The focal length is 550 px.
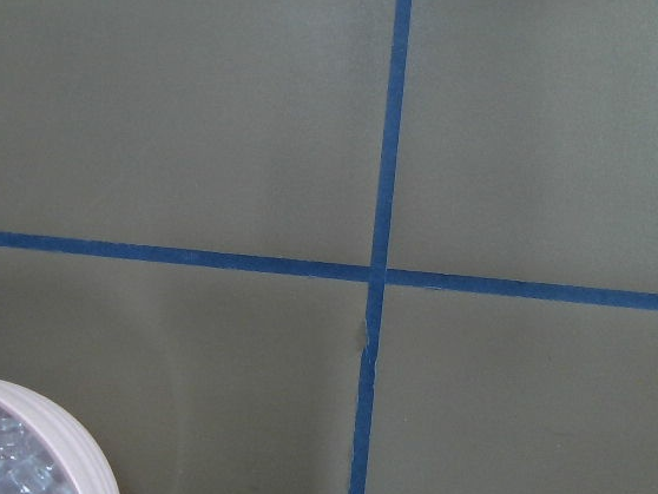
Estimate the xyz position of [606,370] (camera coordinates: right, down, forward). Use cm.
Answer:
(16.9, 7.5, 33.3)

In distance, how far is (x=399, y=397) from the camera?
340 millimetres

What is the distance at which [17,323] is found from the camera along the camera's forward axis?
14.15 inches

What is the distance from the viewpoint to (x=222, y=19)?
36.5 cm

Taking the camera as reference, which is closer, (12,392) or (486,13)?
(12,392)

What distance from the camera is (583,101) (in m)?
0.345

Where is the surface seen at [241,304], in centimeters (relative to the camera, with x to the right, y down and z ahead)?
(-5.6, 3.7, 35.0)

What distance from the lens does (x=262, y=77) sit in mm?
360

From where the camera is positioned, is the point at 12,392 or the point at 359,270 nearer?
the point at 12,392

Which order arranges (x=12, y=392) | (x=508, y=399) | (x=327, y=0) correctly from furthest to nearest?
(x=327, y=0) > (x=508, y=399) > (x=12, y=392)

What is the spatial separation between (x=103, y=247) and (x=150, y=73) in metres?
0.120

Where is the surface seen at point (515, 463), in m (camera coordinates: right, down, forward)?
(0.113, 0.132, 0.332)

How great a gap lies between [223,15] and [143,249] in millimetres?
165

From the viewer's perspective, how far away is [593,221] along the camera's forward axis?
13.35 inches

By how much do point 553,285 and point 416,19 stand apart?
0.631ft

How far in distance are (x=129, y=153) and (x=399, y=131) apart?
0.179 metres

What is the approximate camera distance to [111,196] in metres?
0.361

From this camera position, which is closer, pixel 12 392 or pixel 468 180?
pixel 12 392

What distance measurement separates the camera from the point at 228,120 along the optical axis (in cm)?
35.9

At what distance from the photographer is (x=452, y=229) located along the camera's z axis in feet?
1.131

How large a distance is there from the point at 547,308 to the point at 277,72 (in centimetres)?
22.9

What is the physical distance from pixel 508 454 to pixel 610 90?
0.236 m

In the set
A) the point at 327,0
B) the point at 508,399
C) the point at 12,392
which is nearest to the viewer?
the point at 12,392
